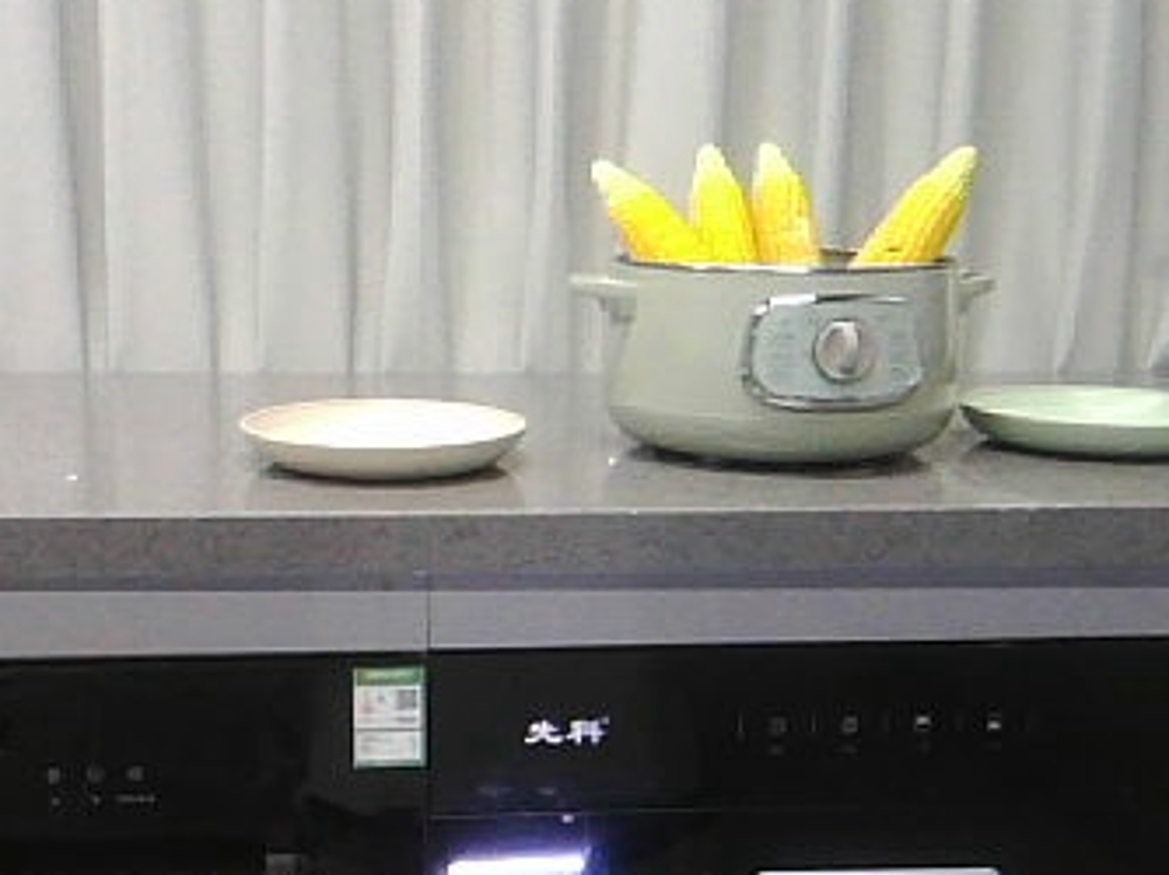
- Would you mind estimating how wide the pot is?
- Around 4.9 inches.
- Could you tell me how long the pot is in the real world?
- Around 9.2 inches.
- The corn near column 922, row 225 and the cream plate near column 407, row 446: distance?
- Around 15.8 inches.
